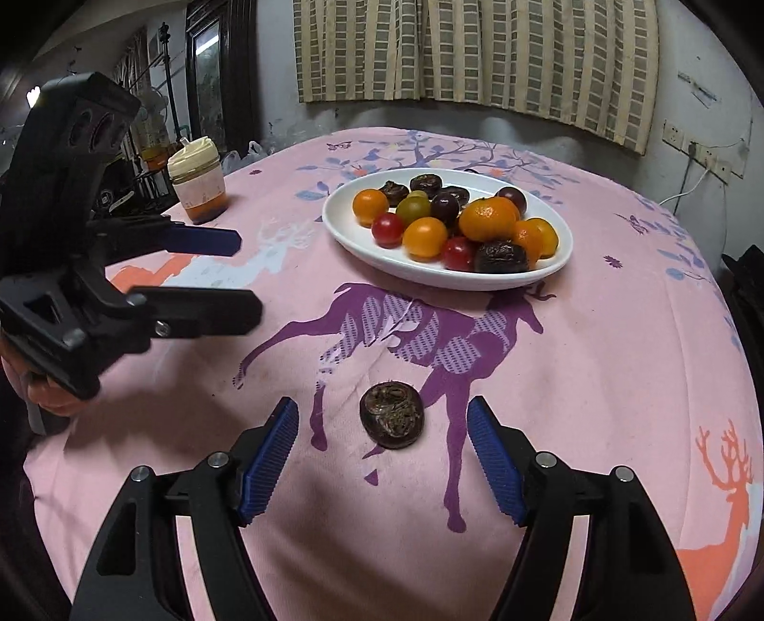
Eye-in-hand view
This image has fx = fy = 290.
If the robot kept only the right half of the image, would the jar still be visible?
no
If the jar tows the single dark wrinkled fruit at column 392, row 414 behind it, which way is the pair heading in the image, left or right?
left
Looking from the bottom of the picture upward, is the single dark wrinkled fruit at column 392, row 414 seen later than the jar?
no
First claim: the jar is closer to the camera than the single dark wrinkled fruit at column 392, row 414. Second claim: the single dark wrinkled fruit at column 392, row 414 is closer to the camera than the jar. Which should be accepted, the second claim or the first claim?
the second claim
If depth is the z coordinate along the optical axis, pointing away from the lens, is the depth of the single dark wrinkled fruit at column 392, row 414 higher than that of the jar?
no
